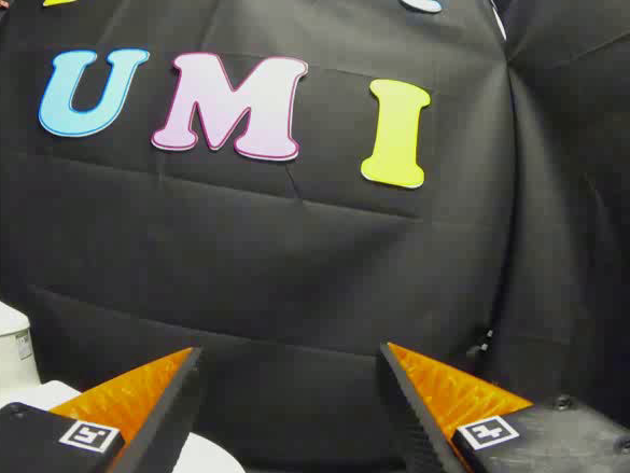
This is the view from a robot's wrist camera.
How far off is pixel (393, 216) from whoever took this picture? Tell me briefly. Roughly 845 mm.
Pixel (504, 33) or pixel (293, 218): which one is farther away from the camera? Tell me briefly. That's pixel (504, 33).
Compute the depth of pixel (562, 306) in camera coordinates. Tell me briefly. That's 733 mm.
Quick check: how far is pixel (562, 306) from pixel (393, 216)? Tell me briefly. About 538 mm apart.
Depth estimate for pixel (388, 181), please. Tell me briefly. That's 852 mm.
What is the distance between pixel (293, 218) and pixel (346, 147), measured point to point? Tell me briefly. Just about 244 mm.
